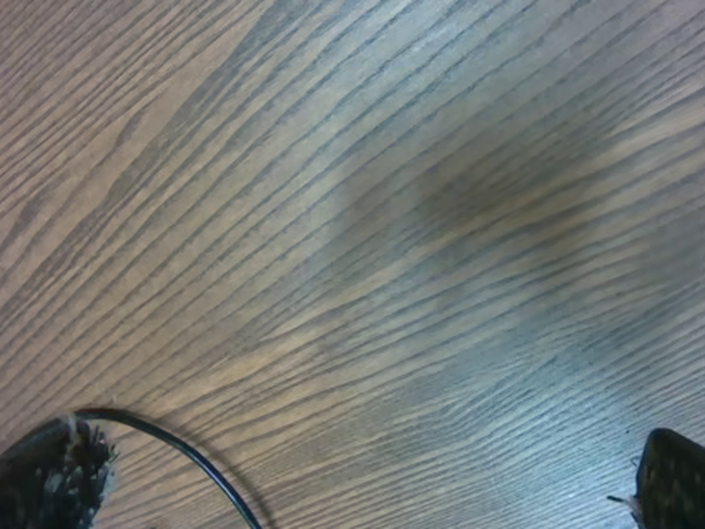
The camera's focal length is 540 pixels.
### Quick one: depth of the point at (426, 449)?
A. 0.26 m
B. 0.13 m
A. 0.26 m

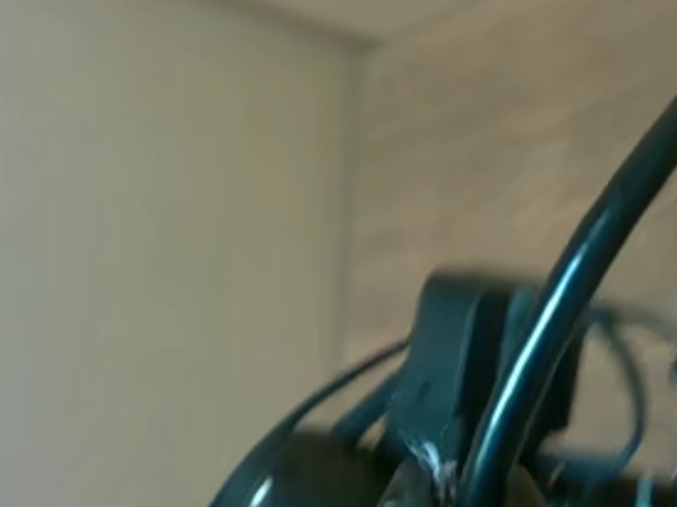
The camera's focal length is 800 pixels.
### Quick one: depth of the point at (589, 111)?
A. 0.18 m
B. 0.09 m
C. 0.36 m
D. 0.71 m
D. 0.71 m

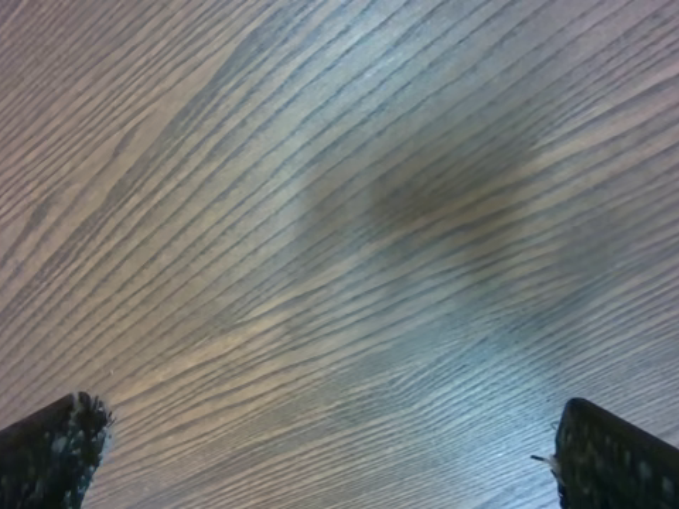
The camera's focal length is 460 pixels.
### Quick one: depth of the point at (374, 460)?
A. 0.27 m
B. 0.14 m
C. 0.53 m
A. 0.27 m

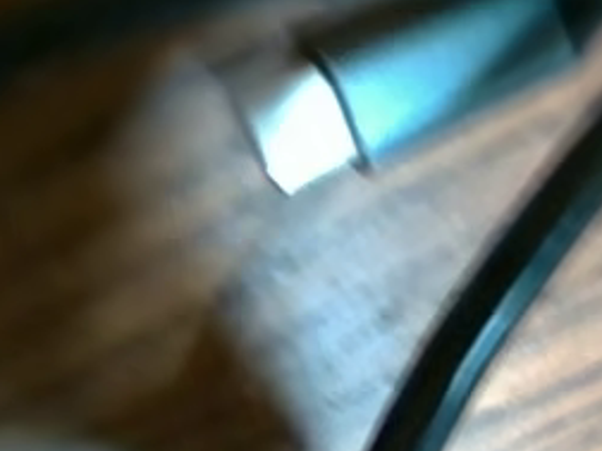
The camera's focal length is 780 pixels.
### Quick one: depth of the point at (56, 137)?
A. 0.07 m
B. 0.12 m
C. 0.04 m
A. 0.07 m

